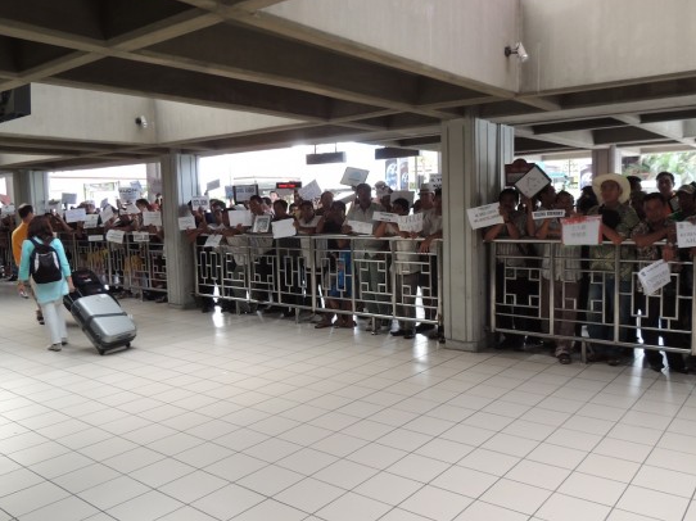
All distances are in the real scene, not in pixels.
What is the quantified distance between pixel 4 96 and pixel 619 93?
545 cm

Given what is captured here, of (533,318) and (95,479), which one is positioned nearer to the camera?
(95,479)

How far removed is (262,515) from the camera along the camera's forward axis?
3.13 metres

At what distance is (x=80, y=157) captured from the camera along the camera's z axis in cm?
1040

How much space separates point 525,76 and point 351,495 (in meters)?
3.99

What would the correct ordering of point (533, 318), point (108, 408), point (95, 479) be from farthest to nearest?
1. point (533, 318)
2. point (108, 408)
3. point (95, 479)

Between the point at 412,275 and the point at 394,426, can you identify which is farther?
the point at 412,275

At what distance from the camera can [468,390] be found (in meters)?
5.06

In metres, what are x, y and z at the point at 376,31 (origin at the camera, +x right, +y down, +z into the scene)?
(0.19, -1.49, 3.81)

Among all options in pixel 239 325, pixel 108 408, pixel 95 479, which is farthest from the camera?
pixel 239 325

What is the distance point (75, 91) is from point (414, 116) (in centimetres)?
444

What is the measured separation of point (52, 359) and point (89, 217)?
5.45 m

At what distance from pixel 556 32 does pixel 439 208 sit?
8.03ft

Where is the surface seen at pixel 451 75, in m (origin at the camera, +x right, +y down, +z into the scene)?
(0.81, -1.45, 4.55)

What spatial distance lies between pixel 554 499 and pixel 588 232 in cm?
297

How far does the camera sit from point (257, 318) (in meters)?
8.62

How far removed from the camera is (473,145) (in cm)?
624

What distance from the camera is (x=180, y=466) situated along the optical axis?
12.4 ft

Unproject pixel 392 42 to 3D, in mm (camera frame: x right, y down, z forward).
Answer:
(298, -1456, 3923)

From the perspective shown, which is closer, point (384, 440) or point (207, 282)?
point (384, 440)

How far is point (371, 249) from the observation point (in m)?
7.42

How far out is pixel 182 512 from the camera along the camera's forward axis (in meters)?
3.20

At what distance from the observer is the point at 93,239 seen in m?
11.3
